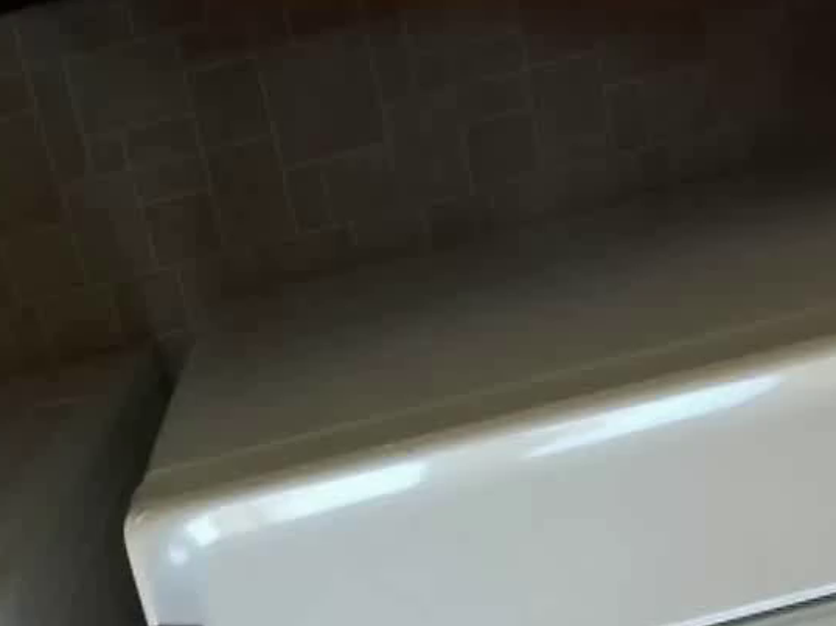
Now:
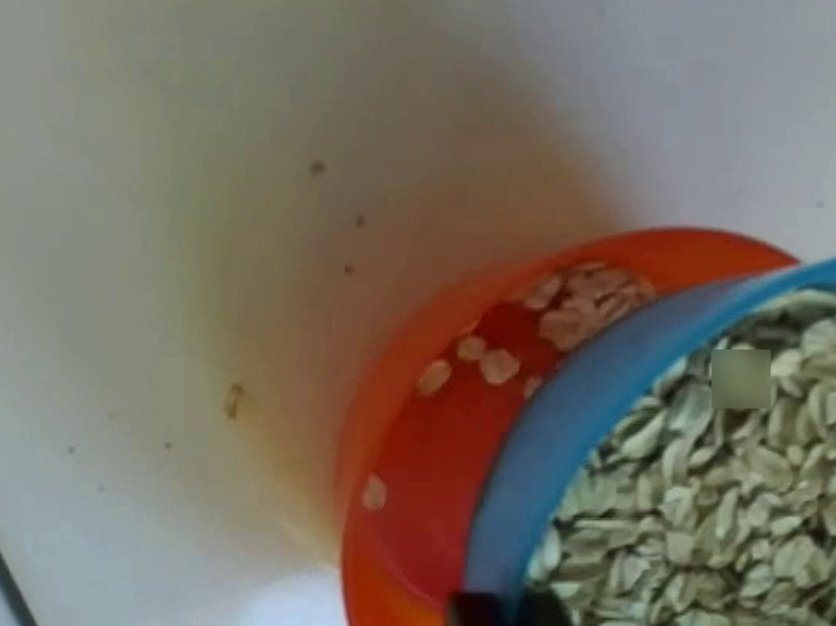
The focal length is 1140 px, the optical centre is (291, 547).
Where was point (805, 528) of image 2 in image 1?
out of view
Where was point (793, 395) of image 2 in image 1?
out of view
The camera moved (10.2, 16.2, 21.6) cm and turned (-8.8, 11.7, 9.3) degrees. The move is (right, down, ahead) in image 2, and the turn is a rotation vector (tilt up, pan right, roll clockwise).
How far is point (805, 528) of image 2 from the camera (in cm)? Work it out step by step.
Same point in image 1: out of view, so can't triangulate
Depth by eye: about 22.3 cm
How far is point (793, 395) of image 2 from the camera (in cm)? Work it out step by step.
Same point in image 1: out of view, so can't triangulate
Depth by eye: about 21.3 cm
